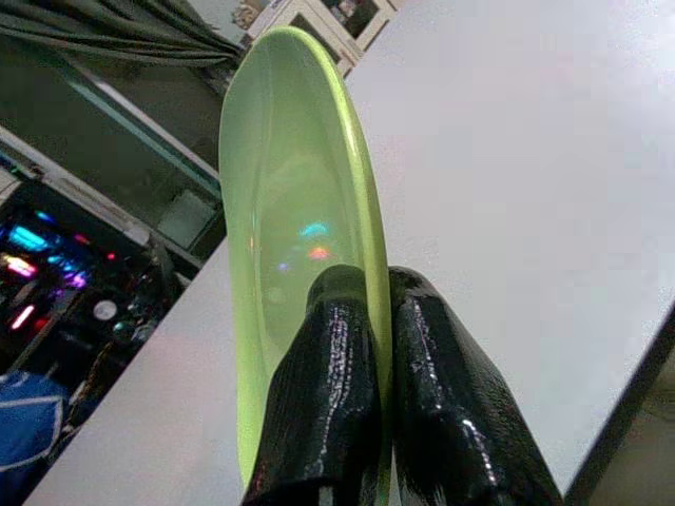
- does the spot at pixel (509, 106) sit closer to the lens than the spot at pixel (417, 317) does
Reply YES or NO.
- NO
- Which one is closer up, the spot at pixel (242, 108) or the spot at pixel (426, 249)?
- the spot at pixel (242, 108)
- Does the spot at pixel (20, 429) lie beyond 60 centimetres of the camera? Reply YES or NO.
- YES
- I want to know how far the spot at pixel (19, 391) is from the camera.
- about 95.8 centimetres
